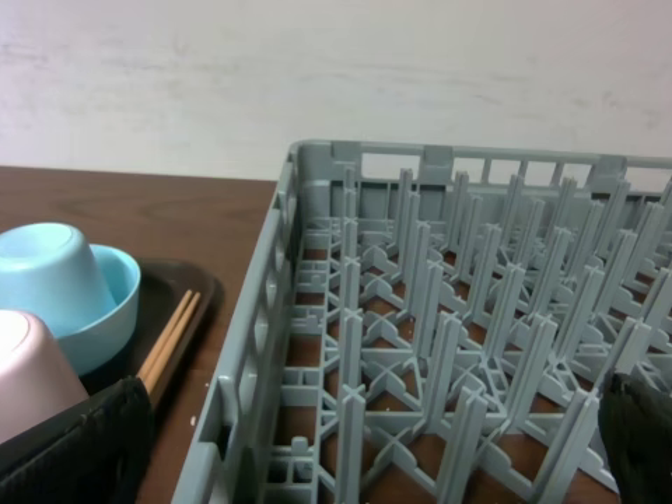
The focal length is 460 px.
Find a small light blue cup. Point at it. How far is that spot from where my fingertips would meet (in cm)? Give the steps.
Where the fingertips would meet: at (364, 417), depth ≈ 9.5 cm
Small light blue cup: at (41, 275), depth ≈ 26.6 cm
Ahead = object depth - fingertip depth = 26.6 - 9.5 = 17.1 cm
Right of the fingertips ≈ -19.2 cm
Down from the fingertips ≈ -2.0 cm
Straight-line distance = sqrt(ahead^2 + right^2 + down^2) = sqrt(17.1^2 + (-19.2)^2 + (-2.0)^2) = 25.8 cm
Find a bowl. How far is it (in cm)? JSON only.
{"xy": [94, 343], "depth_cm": 28.7}
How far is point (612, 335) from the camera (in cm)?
35.5
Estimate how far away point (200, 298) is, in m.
0.38
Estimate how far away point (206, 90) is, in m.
0.55
